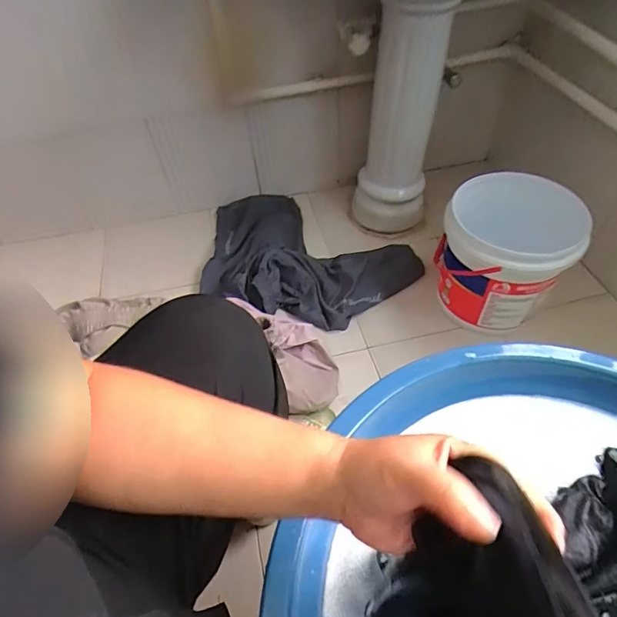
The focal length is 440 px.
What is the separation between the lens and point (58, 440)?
319 millimetres

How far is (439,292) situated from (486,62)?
0.655m

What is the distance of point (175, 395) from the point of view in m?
0.303

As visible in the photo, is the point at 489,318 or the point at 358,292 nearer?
the point at 489,318

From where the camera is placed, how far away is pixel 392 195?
1.166 m

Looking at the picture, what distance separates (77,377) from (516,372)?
1.354ft

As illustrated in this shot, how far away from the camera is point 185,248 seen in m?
1.387

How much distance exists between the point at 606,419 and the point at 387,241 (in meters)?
0.804

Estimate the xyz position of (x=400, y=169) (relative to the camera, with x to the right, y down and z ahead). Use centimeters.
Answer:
(24.0, -36.2, 113.5)

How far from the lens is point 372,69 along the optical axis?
3.389 feet

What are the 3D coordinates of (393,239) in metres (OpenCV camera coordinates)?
(0.232, -0.188, 1.190)

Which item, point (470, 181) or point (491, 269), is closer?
point (491, 269)

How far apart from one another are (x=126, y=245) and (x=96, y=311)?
2.203 ft

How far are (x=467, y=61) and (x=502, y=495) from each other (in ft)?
3.858

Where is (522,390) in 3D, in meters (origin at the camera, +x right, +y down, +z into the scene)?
(0.230, 0.088, 0.469)

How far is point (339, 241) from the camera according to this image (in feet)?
4.347

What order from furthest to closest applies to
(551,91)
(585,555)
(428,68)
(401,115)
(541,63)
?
(551,91) > (541,63) > (401,115) > (428,68) > (585,555)

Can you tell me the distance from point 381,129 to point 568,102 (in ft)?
2.155

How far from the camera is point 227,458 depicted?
0.278 metres

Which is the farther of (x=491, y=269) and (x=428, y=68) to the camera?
(x=428, y=68)

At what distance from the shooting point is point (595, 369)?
0.441 m

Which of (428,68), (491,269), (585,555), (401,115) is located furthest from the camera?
(401,115)

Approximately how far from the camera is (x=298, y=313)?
1014 mm
